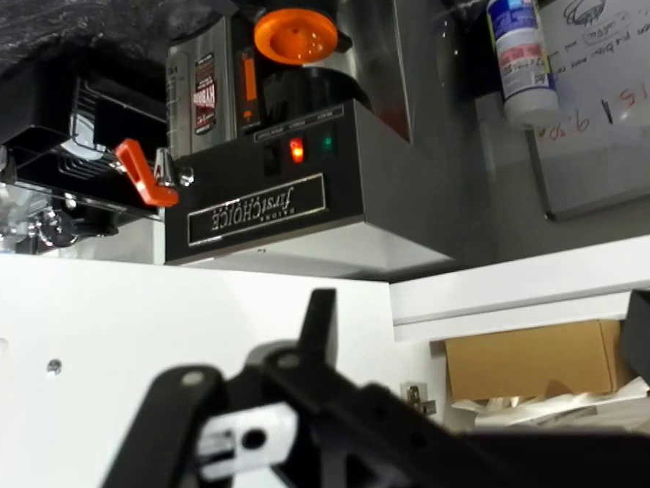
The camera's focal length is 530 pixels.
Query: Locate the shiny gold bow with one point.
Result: Not in frame.
Query: At which pixel can you see a cardboard box, and how far away, in mm?
Result: (528, 360), 583 mm
